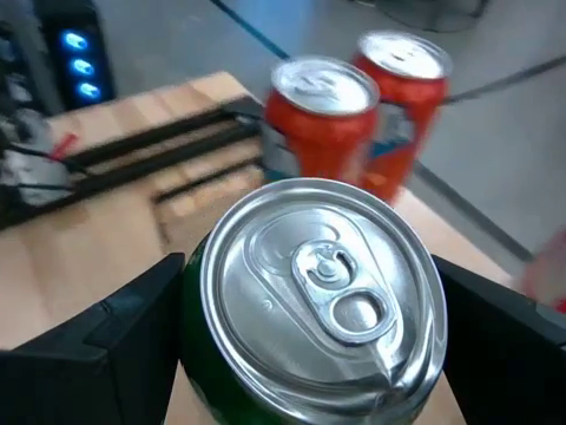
Pixel (480, 103) sits 2289 mm from the camera.
Of pixel (181, 59) and pixel (375, 218), the one nearer the lens is pixel (375, 218).
Behind pixel (406, 92), at a greater camera distance, sits pixel (21, 143), by 268 mm.
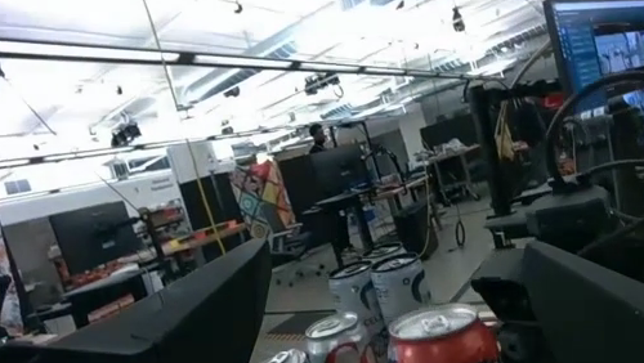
Pixel (86, 272) sits 2869 mm from the camera.
Of pixel (286, 335) and pixel (465, 337), the one nearer the lens is pixel (465, 337).
Behind pixel (30, 246), at a greater camera distance, sits pixel (493, 44), by 1166 mm.
